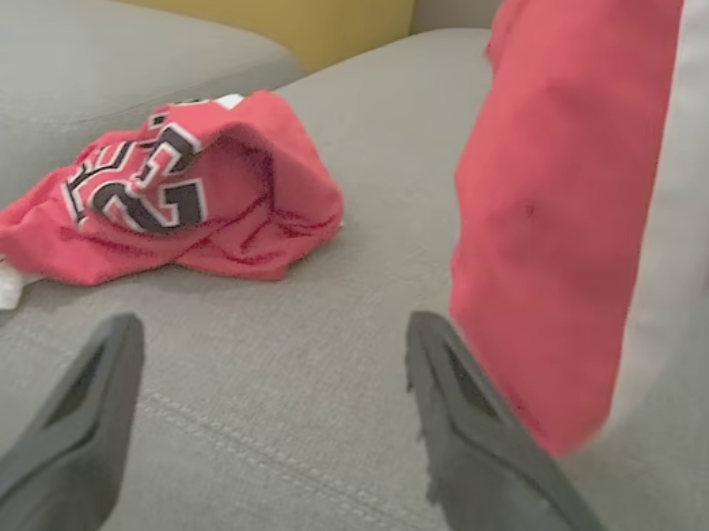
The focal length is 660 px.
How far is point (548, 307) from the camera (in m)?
0.207
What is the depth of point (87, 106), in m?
0.757
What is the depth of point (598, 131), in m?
0.190
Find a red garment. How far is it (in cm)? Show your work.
Pixel: (203, 190)
Opposite edges: (27, 193), (334, 184)
Size in pixels = √((334 - 27)² + (193 - 184)²) = 307 px
True size ≈ 20.5 cm
Depth = focal length · true size / size in pixels = 660 · 20.5 / 307 = 44.1 cm
